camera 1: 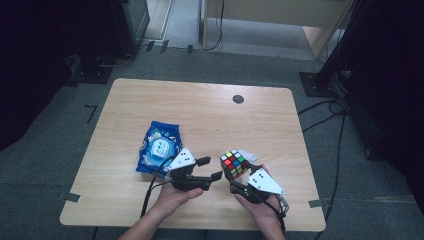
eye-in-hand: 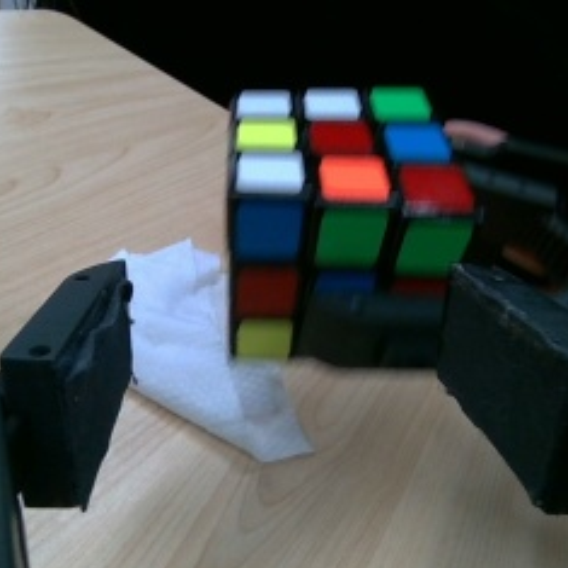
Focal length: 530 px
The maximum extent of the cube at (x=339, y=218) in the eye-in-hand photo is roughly 7.5 centimetres.
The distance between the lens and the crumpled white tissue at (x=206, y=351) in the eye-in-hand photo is 26.0 centimetres.
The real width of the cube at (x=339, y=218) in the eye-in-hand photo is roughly 5.3 centimetres.
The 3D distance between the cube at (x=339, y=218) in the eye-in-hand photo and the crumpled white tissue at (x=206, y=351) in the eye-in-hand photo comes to 15.7 centimetres.
